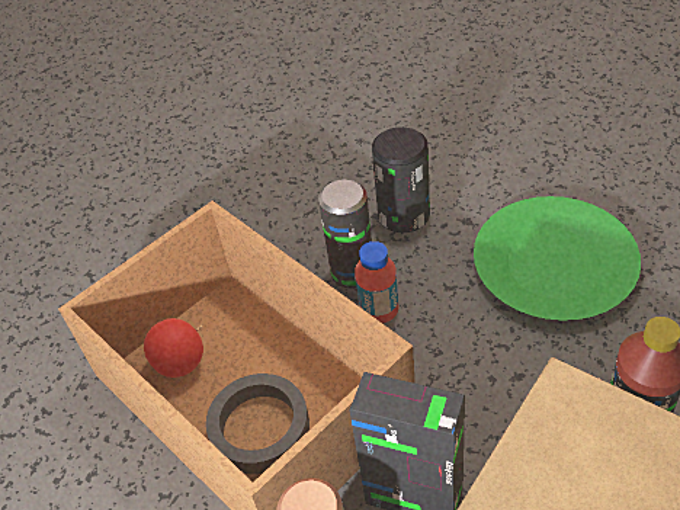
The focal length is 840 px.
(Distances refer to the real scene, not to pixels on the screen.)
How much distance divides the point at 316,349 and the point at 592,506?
35.5 centimetres

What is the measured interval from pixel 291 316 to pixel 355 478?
8.10 inches

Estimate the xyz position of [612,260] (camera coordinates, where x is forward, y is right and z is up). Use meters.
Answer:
(0.969, 0.319, -0.007)

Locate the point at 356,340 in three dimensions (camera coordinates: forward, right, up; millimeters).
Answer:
(853, 17, -87)

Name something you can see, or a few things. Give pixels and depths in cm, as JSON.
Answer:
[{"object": "plate", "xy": [557, 257], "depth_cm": 98.6}, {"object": "bottle", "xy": [653, 363], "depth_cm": 74.2}, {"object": "can", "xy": [345, 228], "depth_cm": 90.9}, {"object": "box", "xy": [410, 446], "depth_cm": 69.5}]

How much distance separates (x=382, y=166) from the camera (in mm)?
964

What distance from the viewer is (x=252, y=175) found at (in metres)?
1.14

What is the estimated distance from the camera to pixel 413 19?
1.35 m

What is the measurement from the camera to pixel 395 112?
3.932 ft

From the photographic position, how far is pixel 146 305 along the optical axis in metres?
0.94

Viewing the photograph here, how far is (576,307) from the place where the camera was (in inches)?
36.44

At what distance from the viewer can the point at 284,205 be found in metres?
1.09

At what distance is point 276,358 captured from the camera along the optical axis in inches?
36.72
